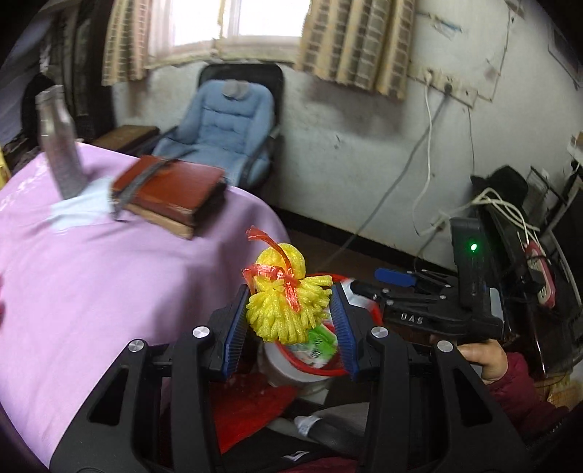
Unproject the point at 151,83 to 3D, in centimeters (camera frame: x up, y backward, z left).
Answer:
(94.3, -97.4, 89.3)

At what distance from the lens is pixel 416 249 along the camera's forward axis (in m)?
1.11

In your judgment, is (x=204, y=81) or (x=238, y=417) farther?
(x=204, y=81)

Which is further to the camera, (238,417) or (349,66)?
(349,66)

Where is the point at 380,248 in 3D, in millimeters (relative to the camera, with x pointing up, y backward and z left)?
(-88, -1197, -496)

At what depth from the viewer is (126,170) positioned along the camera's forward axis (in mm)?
235

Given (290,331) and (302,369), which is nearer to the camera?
(290,331)

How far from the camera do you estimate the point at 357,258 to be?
1251mm

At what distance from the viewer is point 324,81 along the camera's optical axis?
753 millimetres

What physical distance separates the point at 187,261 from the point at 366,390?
3.034 ft

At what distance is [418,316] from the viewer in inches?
6.45

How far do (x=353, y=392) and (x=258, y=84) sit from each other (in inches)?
52.50

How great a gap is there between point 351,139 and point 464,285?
0.86 metres

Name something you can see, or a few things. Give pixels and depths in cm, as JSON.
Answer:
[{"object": "red plastic strip", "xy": [281, 272], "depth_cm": 11.6}, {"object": "red basket", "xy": [324, 371], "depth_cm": 31.3}]

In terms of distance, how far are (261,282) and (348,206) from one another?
1054 millimetres

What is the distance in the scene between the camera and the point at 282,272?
0.12 metres

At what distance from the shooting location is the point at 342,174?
1007 mm

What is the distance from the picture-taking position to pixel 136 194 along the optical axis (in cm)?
20.4
